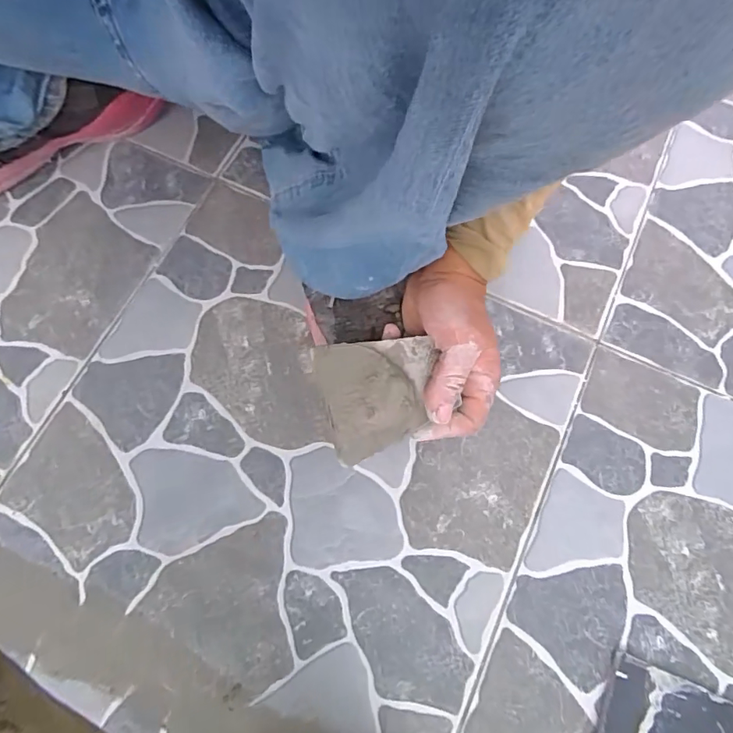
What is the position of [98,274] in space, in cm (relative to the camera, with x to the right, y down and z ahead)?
(-25.1, -8.6, 46.0)

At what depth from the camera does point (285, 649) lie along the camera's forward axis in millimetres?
364

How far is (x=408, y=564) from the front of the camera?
1.260ft

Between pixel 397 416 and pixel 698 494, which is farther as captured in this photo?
pixel 698 494

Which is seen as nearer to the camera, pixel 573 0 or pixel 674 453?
pixel 573 0

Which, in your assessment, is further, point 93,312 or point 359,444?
point 93,312

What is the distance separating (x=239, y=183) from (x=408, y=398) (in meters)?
0.305

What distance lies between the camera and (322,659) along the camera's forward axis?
36.3 centimetres

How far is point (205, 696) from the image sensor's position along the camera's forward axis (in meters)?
0.355

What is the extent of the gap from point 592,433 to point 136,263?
0.440 metres

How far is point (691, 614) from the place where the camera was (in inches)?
14.91

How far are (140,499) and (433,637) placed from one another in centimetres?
25.4

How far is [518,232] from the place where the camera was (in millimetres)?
342

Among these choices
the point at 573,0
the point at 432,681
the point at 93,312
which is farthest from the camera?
the point at 93,312

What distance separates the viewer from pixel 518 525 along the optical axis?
396 mm

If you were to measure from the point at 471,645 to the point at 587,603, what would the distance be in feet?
0.316

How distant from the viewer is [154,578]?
1.244 feet

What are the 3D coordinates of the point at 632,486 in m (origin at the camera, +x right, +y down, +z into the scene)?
(0.223, 0.100, 0.410)

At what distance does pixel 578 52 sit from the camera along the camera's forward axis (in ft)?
0.263

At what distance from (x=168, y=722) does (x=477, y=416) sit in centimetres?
31.1

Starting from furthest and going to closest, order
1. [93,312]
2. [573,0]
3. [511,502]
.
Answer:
[93,312], [511,502], [573,0]

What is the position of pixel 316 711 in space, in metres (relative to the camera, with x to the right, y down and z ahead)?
(-0.036, 0.248, 0.353)

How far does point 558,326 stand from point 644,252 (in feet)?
0.401
